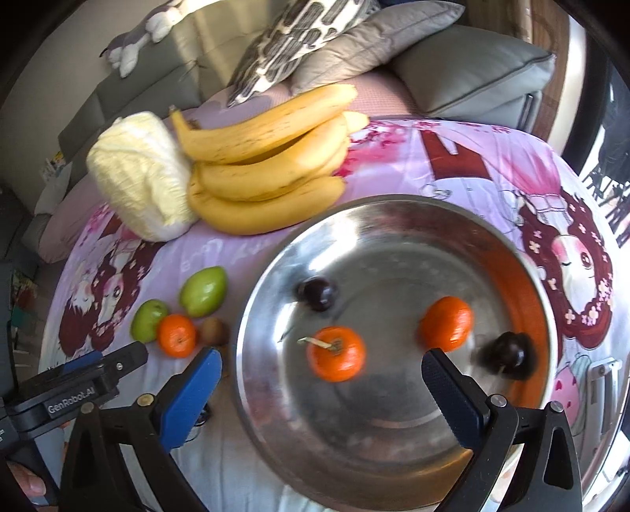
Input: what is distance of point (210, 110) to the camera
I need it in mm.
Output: Roughly 504 mm.
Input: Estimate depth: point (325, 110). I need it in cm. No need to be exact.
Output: Point (325, 110) sits about 18 cm away.
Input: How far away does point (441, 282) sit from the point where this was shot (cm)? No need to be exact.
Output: Roughly 17 cm.
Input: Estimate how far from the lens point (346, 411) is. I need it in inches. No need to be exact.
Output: Looks like 6 in.
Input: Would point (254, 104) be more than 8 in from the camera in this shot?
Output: Yes.
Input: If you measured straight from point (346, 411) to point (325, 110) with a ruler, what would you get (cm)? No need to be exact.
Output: I'd say 24 cm.
